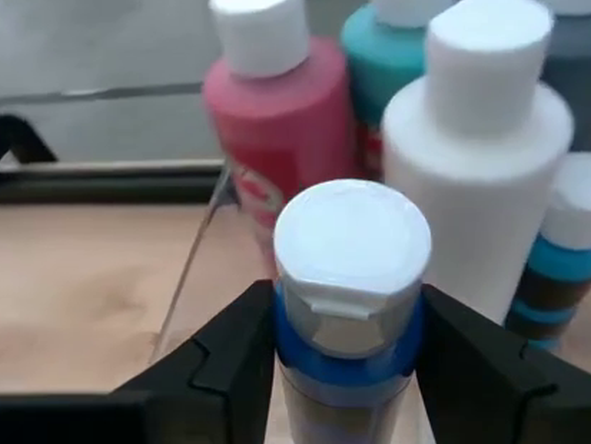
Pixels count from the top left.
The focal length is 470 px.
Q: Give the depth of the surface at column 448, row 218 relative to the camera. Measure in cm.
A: It's about 11.8 cm away.
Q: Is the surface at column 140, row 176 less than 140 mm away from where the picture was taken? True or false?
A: false
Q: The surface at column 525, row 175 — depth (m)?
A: It's roughly 0.109 m from the lens.
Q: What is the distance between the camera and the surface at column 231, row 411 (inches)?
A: About 2.5 in.
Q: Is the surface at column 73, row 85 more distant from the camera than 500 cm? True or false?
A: false
